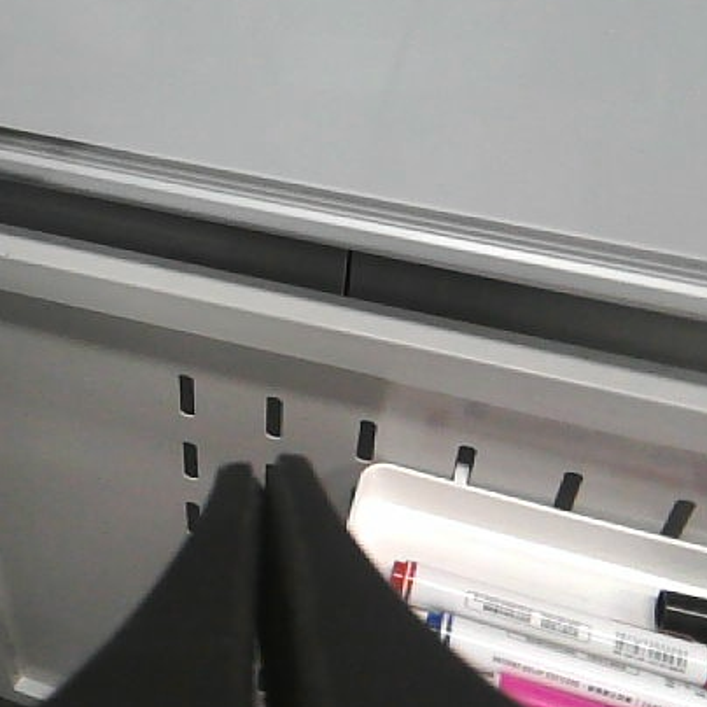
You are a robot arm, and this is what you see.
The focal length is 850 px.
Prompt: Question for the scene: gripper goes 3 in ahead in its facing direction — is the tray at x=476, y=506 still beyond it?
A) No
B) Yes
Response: B

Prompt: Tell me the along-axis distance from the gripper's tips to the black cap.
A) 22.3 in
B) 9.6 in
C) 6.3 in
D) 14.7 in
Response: C

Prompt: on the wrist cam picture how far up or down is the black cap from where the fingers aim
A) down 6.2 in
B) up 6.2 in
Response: A

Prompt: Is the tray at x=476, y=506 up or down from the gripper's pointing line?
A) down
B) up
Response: A

